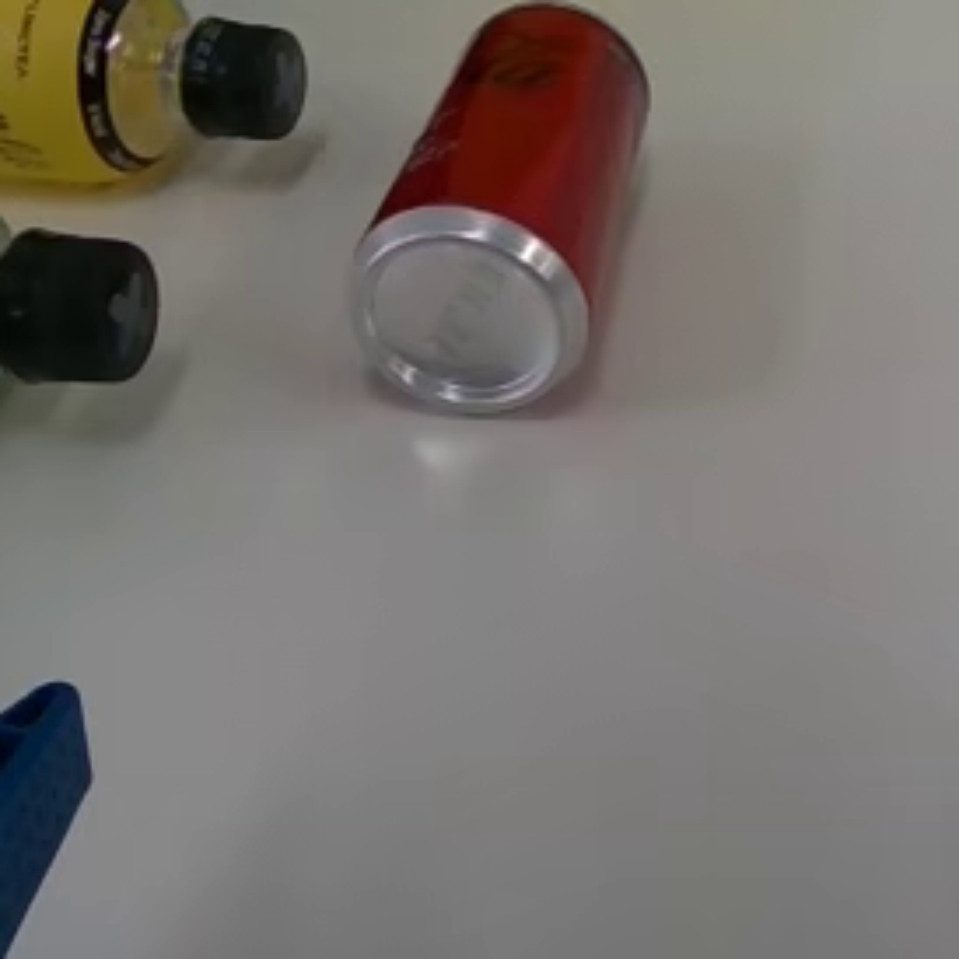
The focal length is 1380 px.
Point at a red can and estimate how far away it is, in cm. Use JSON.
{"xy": [502, 208], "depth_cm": 27.5}
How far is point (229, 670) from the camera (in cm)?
24.9
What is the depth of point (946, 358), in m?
0.314
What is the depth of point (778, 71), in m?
0.432
